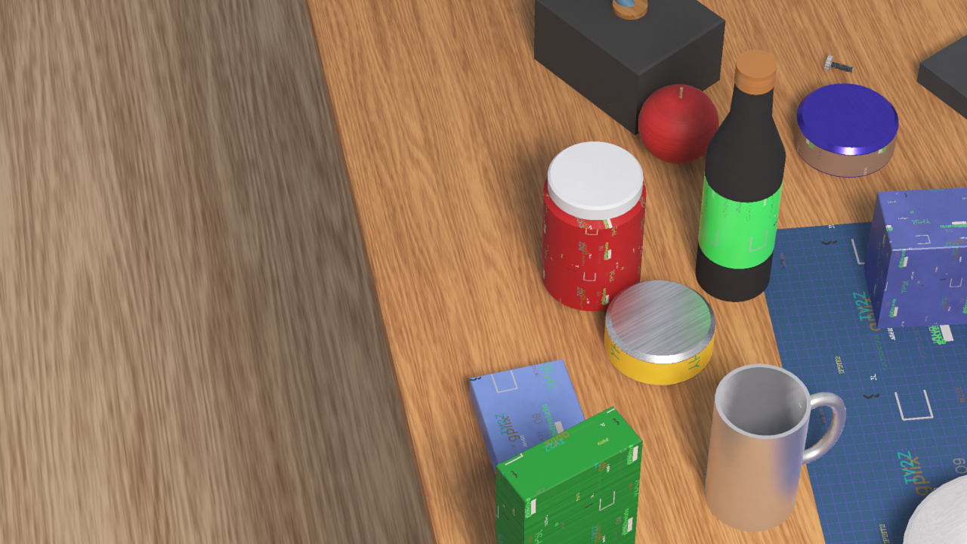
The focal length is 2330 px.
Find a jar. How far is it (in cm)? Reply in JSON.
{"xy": [592, 224], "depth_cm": 176.6}
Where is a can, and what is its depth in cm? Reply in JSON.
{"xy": [845, 130], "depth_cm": 192.9}
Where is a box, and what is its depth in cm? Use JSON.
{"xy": [523, 407], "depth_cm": 174.9}
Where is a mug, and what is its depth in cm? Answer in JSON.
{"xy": [762, 464], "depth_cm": 164.1}
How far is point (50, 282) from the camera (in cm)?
299.6
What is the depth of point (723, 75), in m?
2.02
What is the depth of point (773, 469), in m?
1.65
